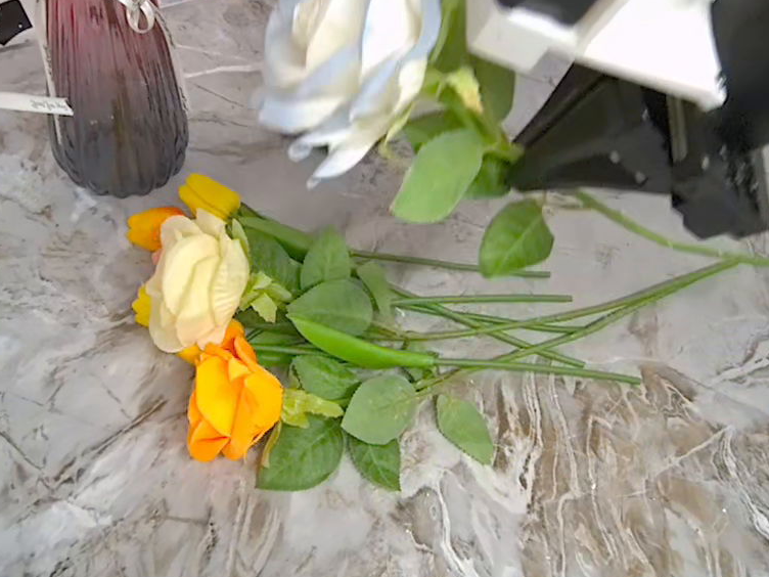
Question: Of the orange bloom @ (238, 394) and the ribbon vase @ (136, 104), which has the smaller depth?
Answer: The orange bloom.

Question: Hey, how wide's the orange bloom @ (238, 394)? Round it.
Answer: ~5 cm.

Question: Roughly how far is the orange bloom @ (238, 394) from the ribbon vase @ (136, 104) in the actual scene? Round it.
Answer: ~21 cm.

